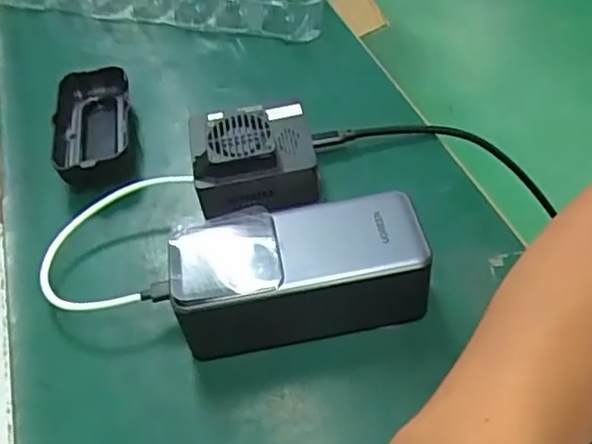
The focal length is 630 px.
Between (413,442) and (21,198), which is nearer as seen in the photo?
(413,442)

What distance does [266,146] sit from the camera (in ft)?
1.233

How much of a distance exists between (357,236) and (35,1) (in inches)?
17.20

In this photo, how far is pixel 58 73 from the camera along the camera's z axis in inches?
19.62

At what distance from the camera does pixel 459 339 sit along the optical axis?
1.109ft

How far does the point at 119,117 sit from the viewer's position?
1.498 ft

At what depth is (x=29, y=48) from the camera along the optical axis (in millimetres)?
531

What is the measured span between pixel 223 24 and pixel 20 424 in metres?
0.352

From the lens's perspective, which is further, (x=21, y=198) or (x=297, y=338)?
(x=21, y=198)

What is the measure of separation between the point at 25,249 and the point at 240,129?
0.156m

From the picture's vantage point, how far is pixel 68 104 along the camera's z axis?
0.468 metres

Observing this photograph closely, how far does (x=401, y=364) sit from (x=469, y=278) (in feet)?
0.210

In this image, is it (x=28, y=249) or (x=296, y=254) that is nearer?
(x=296, y=254)

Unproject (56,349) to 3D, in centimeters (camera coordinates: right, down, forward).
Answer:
(-13.2, 7.0, 34.6)

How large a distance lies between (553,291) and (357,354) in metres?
0.109

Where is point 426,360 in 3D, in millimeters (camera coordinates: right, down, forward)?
(68, 73, 331)

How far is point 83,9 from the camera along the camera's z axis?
57.3 cm

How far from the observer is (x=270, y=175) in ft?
1.242

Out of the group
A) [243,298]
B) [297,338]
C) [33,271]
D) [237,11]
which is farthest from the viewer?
[237,11]

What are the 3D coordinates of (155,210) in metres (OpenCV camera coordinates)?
(-0.094, -0.008, 0.419)

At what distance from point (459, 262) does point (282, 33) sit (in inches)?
10.46

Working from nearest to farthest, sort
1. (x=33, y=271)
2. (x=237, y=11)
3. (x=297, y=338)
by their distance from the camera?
(x=297, y=338)
(x=33, y=271)
(x=237, y=11)

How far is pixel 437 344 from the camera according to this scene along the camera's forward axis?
336 millimetres
